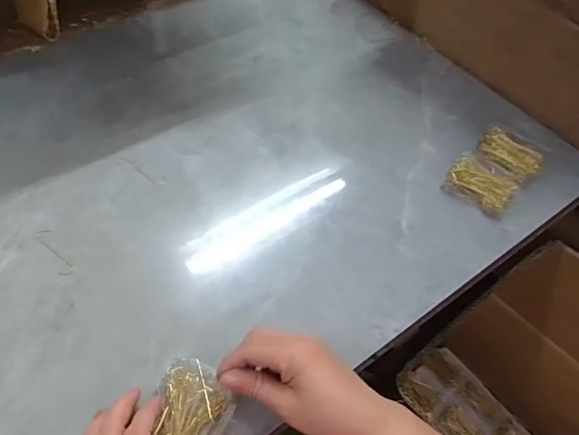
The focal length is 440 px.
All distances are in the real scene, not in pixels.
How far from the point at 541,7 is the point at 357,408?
0.610 metres

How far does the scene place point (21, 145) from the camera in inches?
19.25

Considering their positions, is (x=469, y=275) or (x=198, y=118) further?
(x=198, y=118)

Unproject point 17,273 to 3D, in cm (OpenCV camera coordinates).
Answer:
(-27.0, 5.5, 40.0)

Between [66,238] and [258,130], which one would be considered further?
[258,130]

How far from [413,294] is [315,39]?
428 millimetres

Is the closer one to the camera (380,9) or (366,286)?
(366,286)

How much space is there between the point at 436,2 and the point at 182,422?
0.709 metres

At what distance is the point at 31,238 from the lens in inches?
16.76

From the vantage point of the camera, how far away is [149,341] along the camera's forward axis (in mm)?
393

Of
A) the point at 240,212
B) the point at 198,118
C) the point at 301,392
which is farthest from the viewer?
the point at 198,118

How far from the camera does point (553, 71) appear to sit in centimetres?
68.2

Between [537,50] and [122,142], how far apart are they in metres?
0.582

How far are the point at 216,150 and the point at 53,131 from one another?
199mm

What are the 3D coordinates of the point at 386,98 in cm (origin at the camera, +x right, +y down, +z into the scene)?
(12.9, -16.4, 66.9)

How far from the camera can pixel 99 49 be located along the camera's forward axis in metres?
0.614

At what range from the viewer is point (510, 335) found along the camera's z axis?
804 millimetres

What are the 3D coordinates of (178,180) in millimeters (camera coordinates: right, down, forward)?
(-133, -42, 512)

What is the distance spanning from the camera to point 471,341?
2.851 ft

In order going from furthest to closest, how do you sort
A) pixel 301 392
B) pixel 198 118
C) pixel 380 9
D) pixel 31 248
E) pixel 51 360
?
pixel 380 9 → pixel 198 118 → pixel 31 248 → pixel 51 360 → pixel 301 392

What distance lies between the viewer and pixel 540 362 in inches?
31.13

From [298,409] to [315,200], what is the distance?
0.853ft

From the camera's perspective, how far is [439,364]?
0.901 meters
